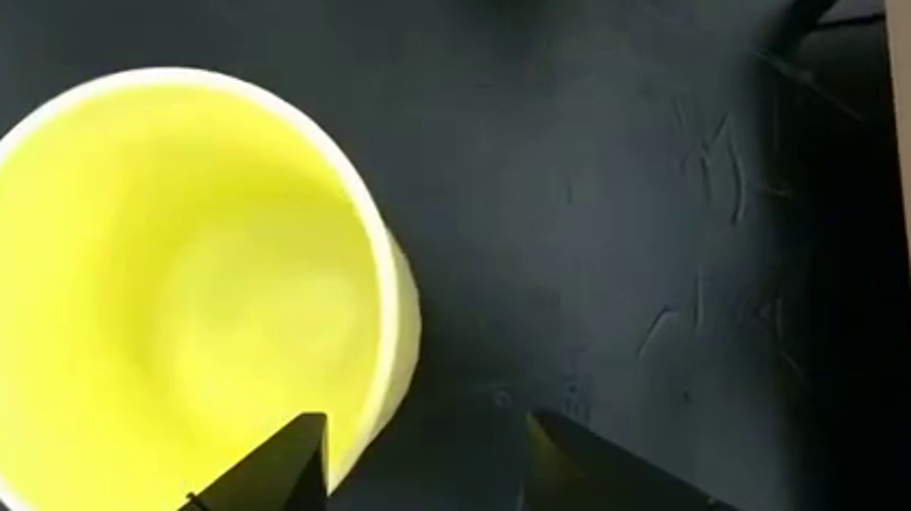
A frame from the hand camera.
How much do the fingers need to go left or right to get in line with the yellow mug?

About 2.2 inches left, I think.

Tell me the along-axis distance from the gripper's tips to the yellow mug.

Roughly 2.8 inches ahead of the tips.

